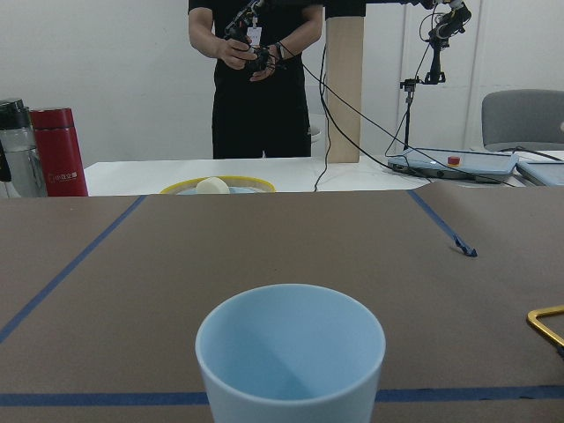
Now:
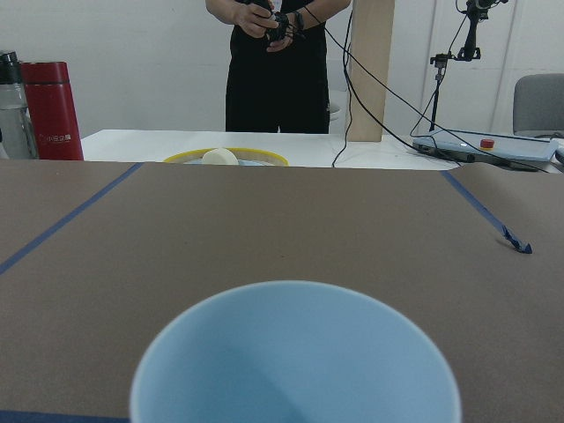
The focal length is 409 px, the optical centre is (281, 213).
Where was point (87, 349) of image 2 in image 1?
[129, 348]
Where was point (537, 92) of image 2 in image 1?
[502, 107]
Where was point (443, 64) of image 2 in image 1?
[412, 88]
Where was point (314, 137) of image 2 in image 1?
[297, 160]
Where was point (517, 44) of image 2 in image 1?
[482, 63]
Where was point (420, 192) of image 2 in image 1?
[389, 210]
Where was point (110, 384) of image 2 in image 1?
[152, 371]
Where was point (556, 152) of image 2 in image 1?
[516, 165]
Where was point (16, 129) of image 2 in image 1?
[24, 169]
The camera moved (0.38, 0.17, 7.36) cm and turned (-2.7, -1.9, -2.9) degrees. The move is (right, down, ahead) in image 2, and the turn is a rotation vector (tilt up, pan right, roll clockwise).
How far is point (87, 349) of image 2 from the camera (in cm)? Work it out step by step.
Same point in image 1: (129, 348)
Lens distortion: small
With the camera's turn undone = (129, 348) rotated by (2.7, 1.9, 2.9) degrees = (140, 318)
Parallax in x = 140 - 87 = 53 px
Pixels from centre = 140 - 281 = -141 px
Depth = (focal length × move right - pixels from centre × move ahead) / parallax = (409 × 0.38 - (-141) × 7.36) / 53 = (155.42 - (-1037.76)) / 53 = 1193.18 / 53 = 22.5 cm
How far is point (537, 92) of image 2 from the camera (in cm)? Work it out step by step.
Same point in image 1: (502, 107)
Lens distortion: small
With the camera's turn undone = (502, 107) rotated by (2.7, 1.9, 2.9) degrees = (529, 96)
Parallax in x = 529 - 537 = -8 px, too small to triangulate
Depth by eye ≈ 180.2 cm
